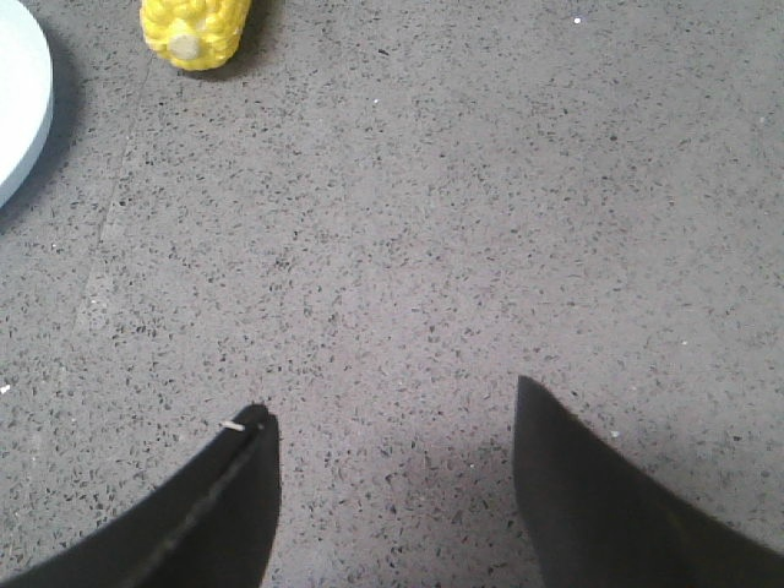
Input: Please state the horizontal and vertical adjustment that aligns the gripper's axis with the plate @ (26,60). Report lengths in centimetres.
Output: It's 18.9 centimetres to the left and 6.7 centimetres up.
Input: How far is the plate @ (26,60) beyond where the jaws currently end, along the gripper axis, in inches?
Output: Around 9.1 inches forward.
